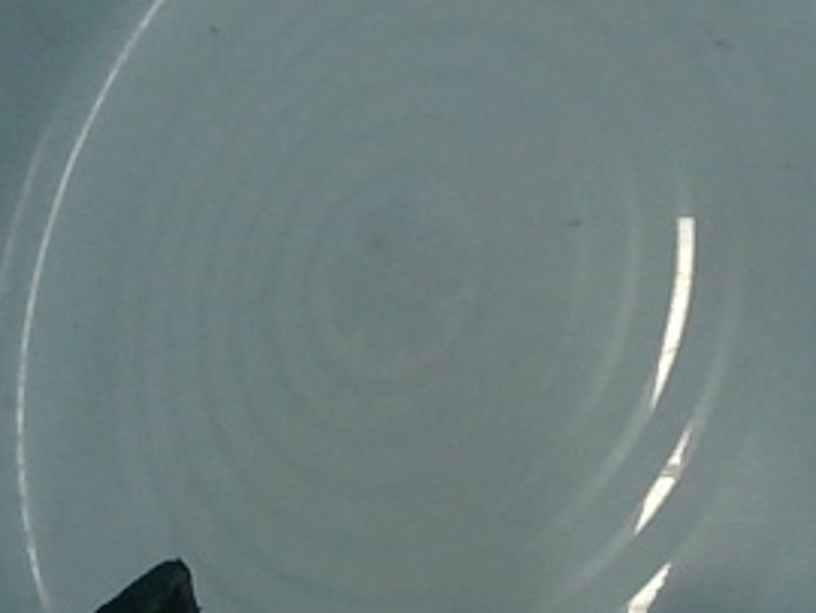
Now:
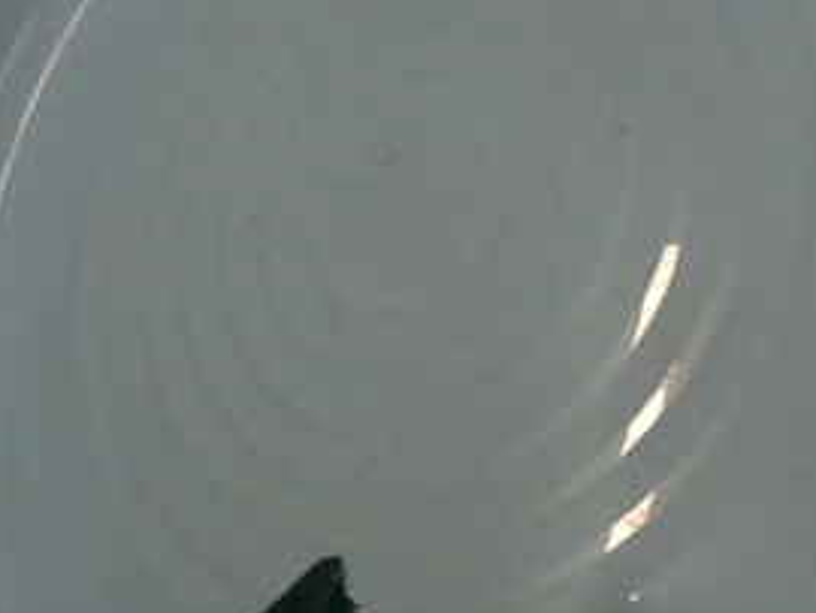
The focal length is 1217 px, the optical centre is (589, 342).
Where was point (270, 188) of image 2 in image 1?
[276, 264]
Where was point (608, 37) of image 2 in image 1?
[564, 134]
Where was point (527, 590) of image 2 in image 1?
out of view
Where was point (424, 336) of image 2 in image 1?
[413, 402]
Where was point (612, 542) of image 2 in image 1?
[575, 587]
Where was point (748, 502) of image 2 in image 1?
[687, 555]
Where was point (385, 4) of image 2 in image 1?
[370, 96]
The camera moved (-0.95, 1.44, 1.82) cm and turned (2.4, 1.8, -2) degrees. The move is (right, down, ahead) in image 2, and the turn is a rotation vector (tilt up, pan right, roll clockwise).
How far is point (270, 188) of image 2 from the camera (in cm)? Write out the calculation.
Match in image 1: (276, 264)
Lens distortion: small
Corrected for the turn = (276, 264) rotated by (-2.4, -1.8, 2) degrees = (238, 303)
Disparity in y = 303 - 188 = 115 px
Pixels from centre = 303 - 342 = -39 px
Depth = (focal length * move down - pixels from centre * move ahead) / disparity = (1217 * 1.44 - (-39) * 1.82) / 115 = (1752.48 - (-70.98)) / 115 = 1823.46 / 115 = 15.9 cm
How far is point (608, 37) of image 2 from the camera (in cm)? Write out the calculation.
Match in image 1: (564, 134)
Lens distortion: small
Corrected for the turn = (564, 134) rotated by (-2.4, -1.8, 2) degrees = (532, 185)
Disparity in y = 185 - 37 = 148 px
Pixels from centre = 185 - 342 = -157 px
Depth = (focal length * move down - pixels from centre * move ahead) / disparity = (1217 * 1.44 - (-157) * 1.82) / 148 = (1752.48 - (-285.74)) / 148 = 2038.22 / 148 = 13.8 cm
